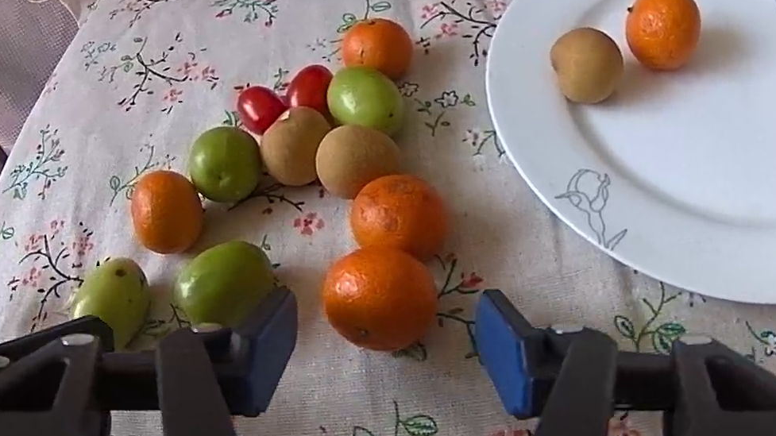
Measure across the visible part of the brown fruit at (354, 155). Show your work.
Actual size ≈ 2.8 cm
Edge pixels: (319, 177), (388, 136)
Size in the image = √((388 - 319)² + (177 - 136)²) = 80 px
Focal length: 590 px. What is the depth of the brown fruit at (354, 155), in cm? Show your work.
Depth = focal length × actual size / size in the image = 590 × 2.8 / 80 = 20.6 cm
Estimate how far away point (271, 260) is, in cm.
21.1
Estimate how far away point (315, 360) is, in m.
0.182
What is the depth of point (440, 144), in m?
0.231
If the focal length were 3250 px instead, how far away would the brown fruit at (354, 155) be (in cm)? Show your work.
Depth = focal length × actual size / size in the image = 3250 × 2.8 / 80 = 113.8 cm
